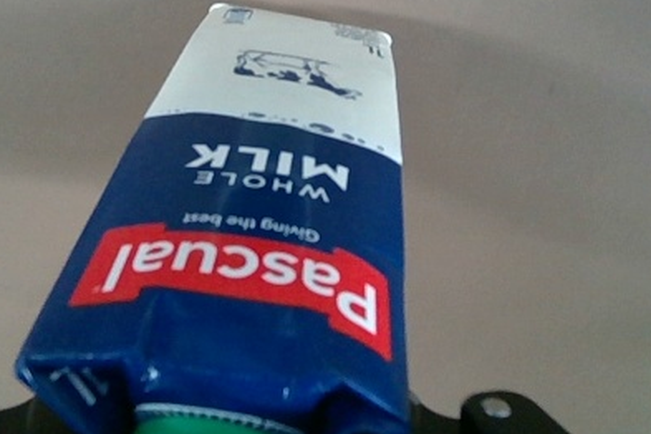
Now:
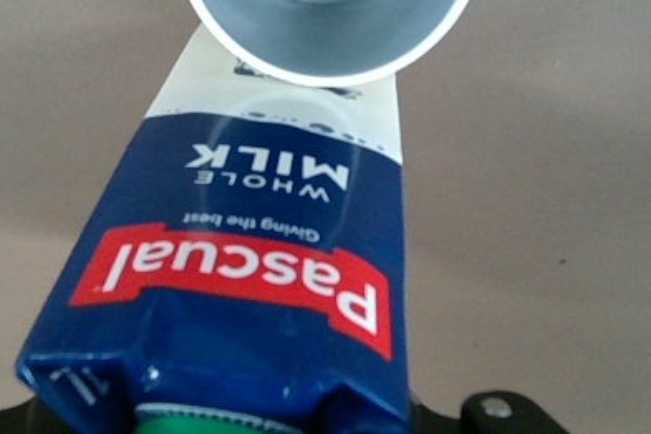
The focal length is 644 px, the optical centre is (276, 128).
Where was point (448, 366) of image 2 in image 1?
[448, 190]
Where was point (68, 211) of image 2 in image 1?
[101, 41]
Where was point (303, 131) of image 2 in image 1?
moved
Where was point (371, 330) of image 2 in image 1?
on the gripper
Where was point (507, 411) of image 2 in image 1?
on the gripper
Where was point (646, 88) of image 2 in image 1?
out of view
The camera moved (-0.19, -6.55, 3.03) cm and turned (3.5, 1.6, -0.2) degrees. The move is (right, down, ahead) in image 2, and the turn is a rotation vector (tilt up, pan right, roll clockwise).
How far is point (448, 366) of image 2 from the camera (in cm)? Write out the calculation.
In image 1: (448, 190)
Lens distortion: small
Corrected for the turn = (448, 190) rotated by (-3.5, -1.6, 0.2) degrees = (430, 230)
Parallax in y = 230 - 366 = -136 px
Pixels from centre = 230 - 128 = 102 px
Depth = (focal length × move down - pixels from centre × move ahead) / parallax = (644 × (-6.55) - 102 × 3.03) / (-136) = (-4218.2 - 309.06) / (-136) = -4527.26 / (-136) = 33.3 cm
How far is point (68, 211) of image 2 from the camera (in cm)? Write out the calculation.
In image 1: (101, 41)
Lens distortion: small
Corrected for the turn = (101, 41) rotated by (-3.5, -1.6, 0.2) degrees = (83, 80)
Parallax in y = 80 - 211 = -131 px
Pixels from centre = 80 - 128 = -48 px
Depth = (focal length × move down - pixels from centre × move ahead) / parallax = (644 × (-6.55) - (-48) × 3.03) / (-131) = (-4218.2 - (-145.44)) / (-131) = -4072.76 / (-131) = 31.1 cm
